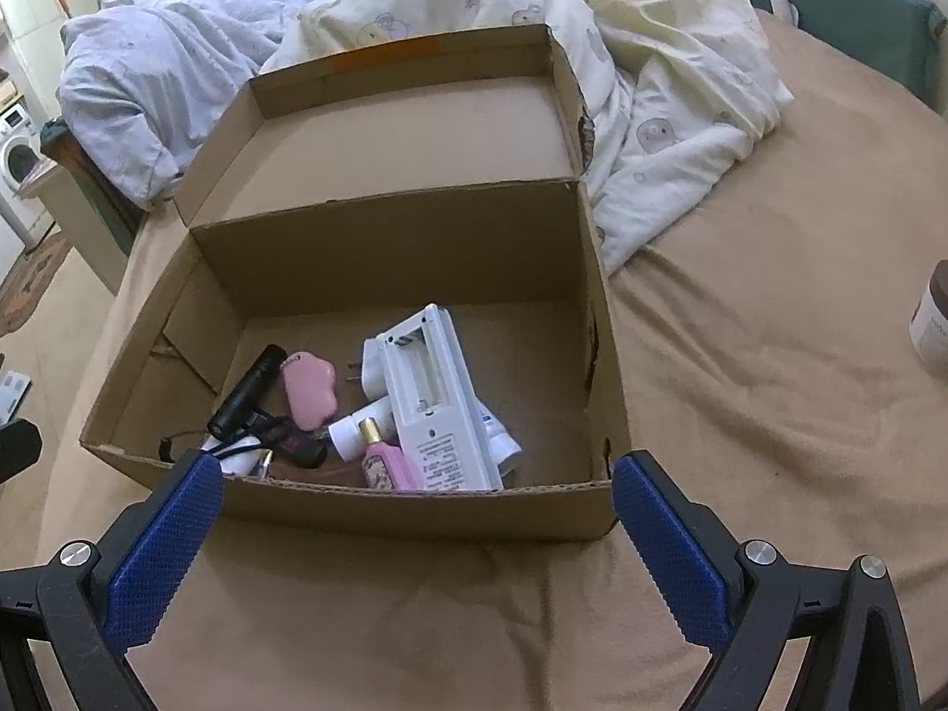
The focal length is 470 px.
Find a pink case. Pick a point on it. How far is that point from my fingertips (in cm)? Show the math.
Where the fingertips would meet: at (425, 450), depth ≈ 12.9 cm
Pink case: at (312, 388), depth ≈ 30.9 cm
Ahead = object depth - fingertip depth = 30.9 - 12.9 = 18.0 cm
Right of the fingertips ≈ -7.6 cm
Down from the fingertips ≈ 0.9 cm
Distance = sqrt(ahead^2 + right^2 + down^2) = sqrt(18.0^2 + (-7.6)^2 + 0.9^2) = 19.6 cm
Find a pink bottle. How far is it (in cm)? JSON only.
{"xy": [384, 456], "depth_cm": 24.2}
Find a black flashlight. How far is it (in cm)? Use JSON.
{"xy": [247, 392], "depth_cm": 30.7}
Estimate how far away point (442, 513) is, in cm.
18.5
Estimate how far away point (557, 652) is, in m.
0.18
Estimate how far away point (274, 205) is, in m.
0.31
